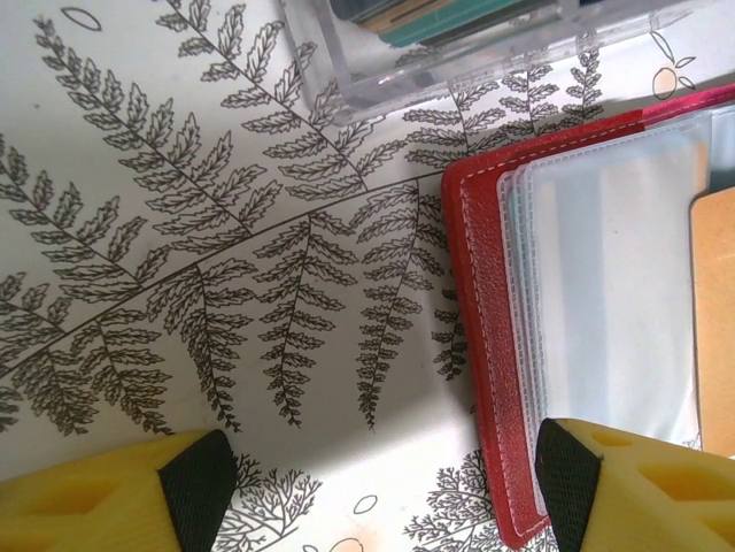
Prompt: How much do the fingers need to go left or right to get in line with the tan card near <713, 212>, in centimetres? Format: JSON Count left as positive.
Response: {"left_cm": -8.8}

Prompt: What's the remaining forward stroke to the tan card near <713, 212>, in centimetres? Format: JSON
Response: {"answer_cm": 4.3}

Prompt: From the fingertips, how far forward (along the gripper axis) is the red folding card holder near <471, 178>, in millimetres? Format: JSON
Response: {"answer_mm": 20}

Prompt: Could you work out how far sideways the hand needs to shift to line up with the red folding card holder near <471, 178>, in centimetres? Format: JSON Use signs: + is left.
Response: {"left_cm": -1.8}

